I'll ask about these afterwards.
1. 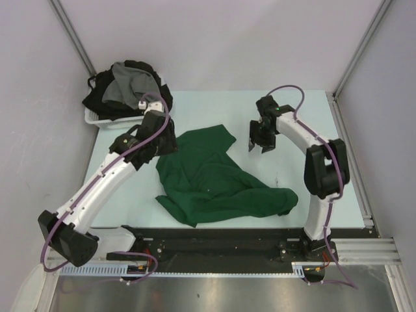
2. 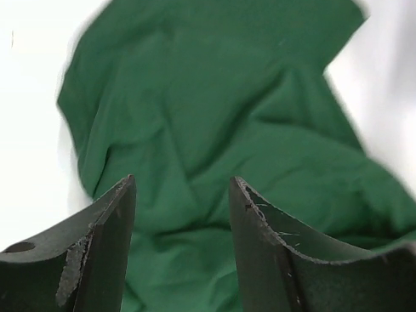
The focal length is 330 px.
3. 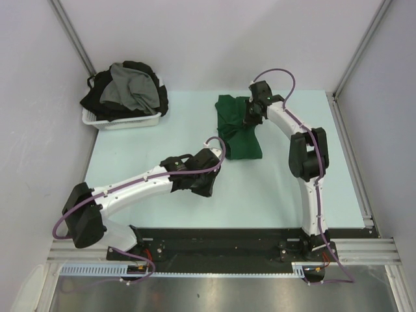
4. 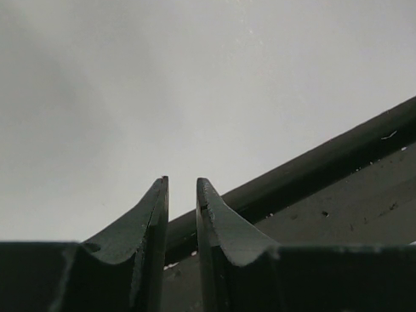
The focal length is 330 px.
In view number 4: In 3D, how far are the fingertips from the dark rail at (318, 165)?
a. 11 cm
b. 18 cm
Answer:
b
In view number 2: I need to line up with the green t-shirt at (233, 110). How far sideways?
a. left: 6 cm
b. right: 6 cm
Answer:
b
